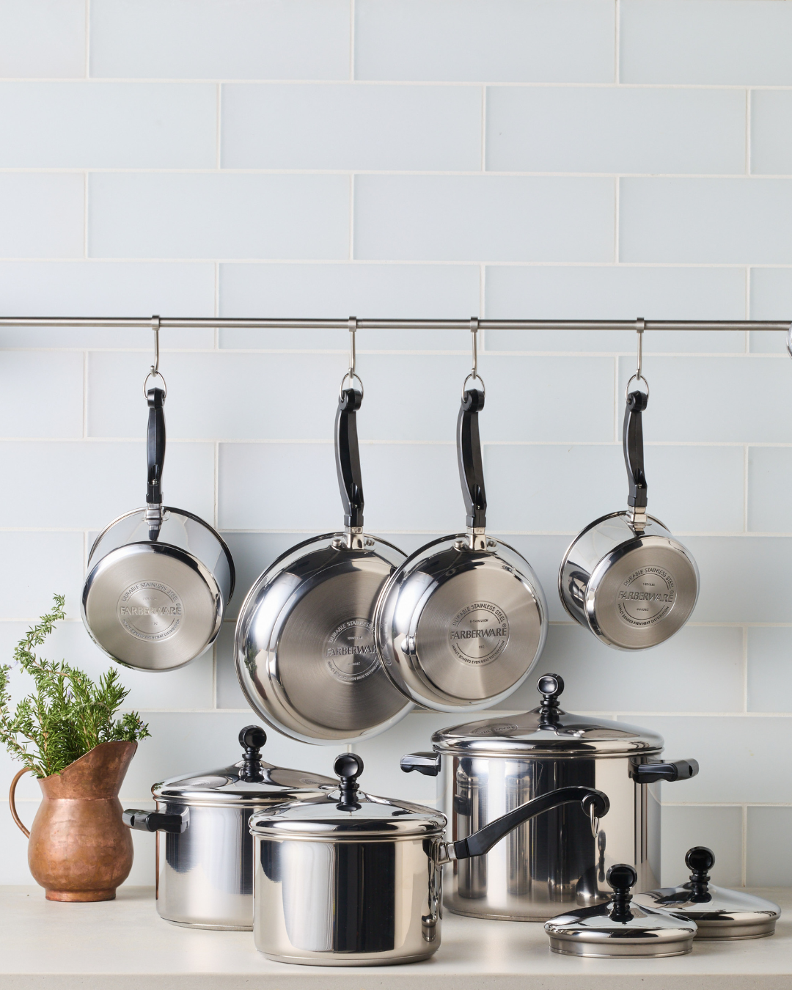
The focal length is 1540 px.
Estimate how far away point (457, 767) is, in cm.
168.9
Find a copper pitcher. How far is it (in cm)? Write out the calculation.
Location: (81, 826)
Opposite edges: (67, 899), (101, 743)
Size in pixels = √((101 − 67)² + (899 − 743)²) = 160 px
True size ≈ 18.0 cm
Depth = focal length × true size ÷ size in pixels = 1540 × 18.0 ÷ 160 = 173.2 cm
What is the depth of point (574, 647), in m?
1.884
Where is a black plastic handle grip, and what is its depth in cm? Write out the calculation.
Location: (528, 813)
Opposite edges: (455, 848), (601, 791)
Size in pixels = √((601 − 455)² + (848 − 791)²) = 157 px
True size ≈ 15.8 cm
Depth = focal length × true size ÷ size in pixels = 1540 × 15.8 ÷ 157 = 155.0 cm
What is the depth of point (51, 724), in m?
1.753
